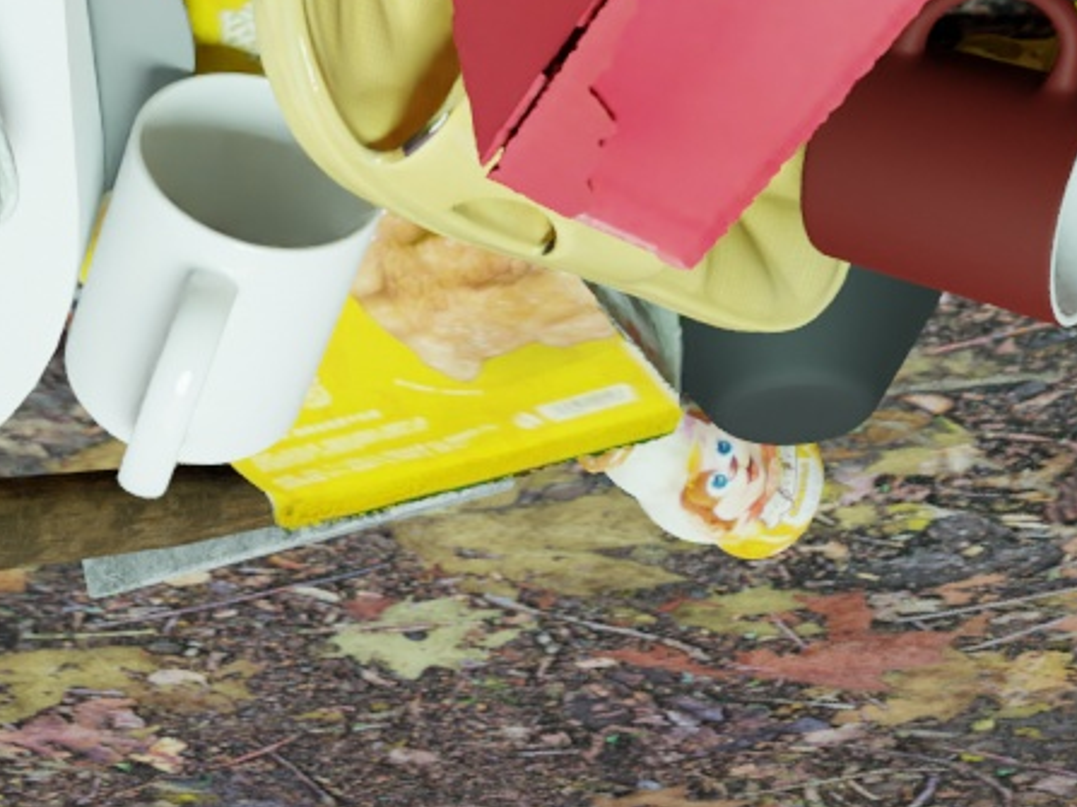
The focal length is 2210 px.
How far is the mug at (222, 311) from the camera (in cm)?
63.5
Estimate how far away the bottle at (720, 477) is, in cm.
90.1
